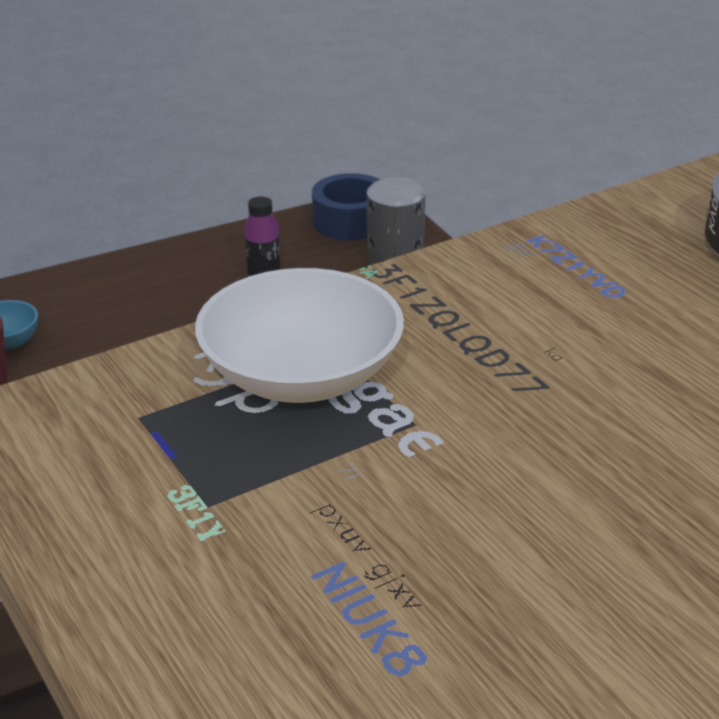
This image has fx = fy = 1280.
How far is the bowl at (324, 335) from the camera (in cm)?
54.6
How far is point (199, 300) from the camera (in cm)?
161.1
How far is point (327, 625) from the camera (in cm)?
44.5
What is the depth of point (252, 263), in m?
1.613
